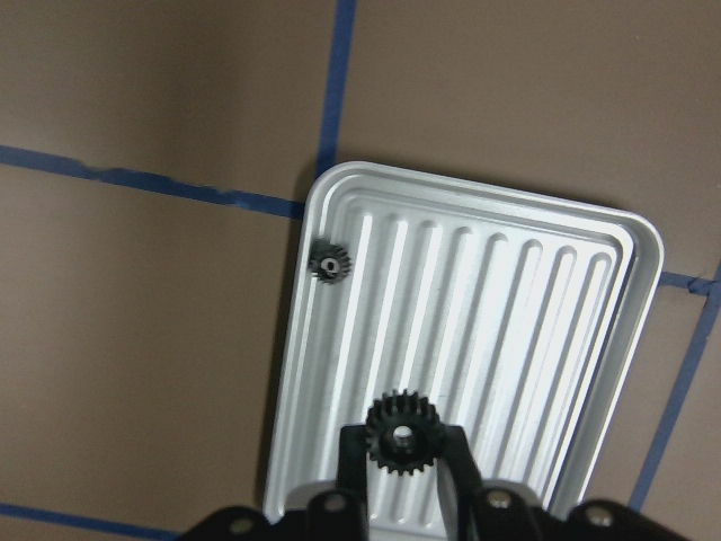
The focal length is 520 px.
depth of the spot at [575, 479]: 33.9 centimetres.
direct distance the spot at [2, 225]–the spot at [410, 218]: 23.5 centimetres.
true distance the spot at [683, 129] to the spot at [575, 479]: 22.2 centimetres.
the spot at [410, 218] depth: 29.4 centimetres.
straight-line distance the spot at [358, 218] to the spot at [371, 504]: 20.0 centimetres.
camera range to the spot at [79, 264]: 30.8 centimetres.
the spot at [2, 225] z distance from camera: 30.2 centimetres.
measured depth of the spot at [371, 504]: 11.1 centimetres.
